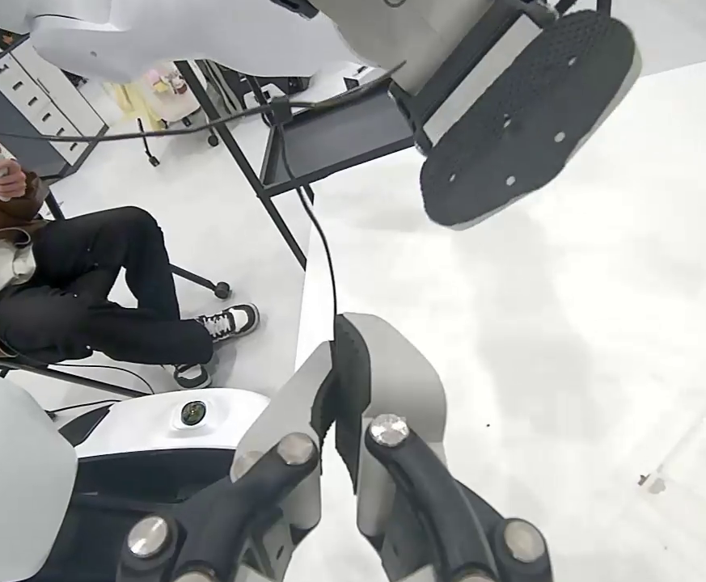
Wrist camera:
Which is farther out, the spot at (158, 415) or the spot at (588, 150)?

the spot at (158, 415)

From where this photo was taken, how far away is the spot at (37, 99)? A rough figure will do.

206 centimeters

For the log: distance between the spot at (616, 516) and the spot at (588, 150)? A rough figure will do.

33 centimeters

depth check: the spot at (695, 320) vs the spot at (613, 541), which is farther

the spot at (695, 320)

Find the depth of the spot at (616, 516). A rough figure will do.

21 centimeters

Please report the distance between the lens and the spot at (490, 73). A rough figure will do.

12 centimeters

